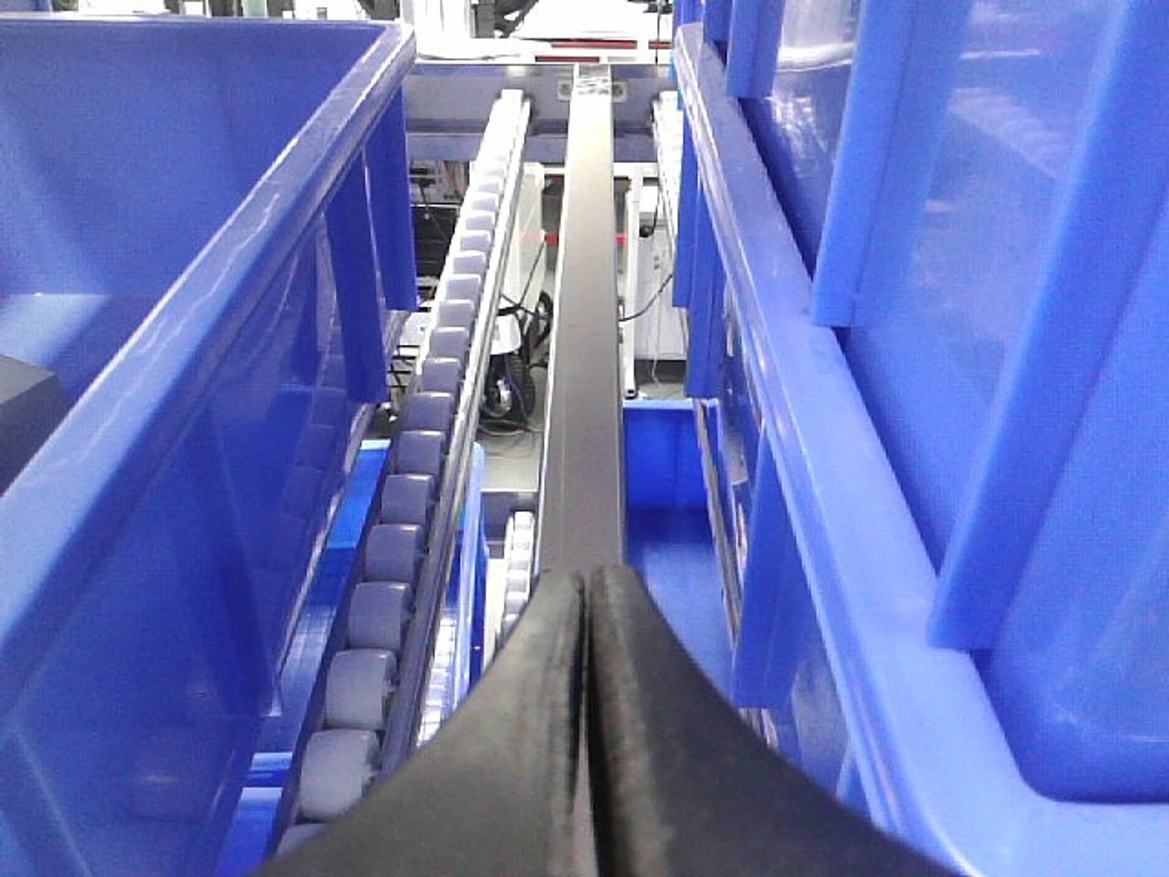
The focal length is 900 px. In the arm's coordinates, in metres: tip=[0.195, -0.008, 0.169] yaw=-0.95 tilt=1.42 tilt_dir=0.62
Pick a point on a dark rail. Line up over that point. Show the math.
Dark rail: at (589, 329)
Going straight down, the gripper lands at: (581, 727)
Offset right in the picture ≈ 0.011 m
Offset up in the picture ≈ 0.393 m
Picture right, in the arm's axes = (cos(yaw), sin(yaw)) = (cos(-0.95), sin(-0.95)) = (0.582, -0.813)
Picture up, in the arm's axes = (-sin(yaw), cos(yaw)) = (0.813, 0.582)
Move = offset right × picture right + offset up × picture up = 0.011 × (0.582, -0.813) + 0.393 × (0.813, 0.582) = (0.326, 0.220) m
New position = tip + move = (0.195, -0.008) + (0.326, 0.220) = (0.521, 0.212) m
Length of the move = √(0.326² + 0.220²) = 0.393 m
Lined up to begin with (within 0.02 m)? 0.393 ≥ 0.02, so no
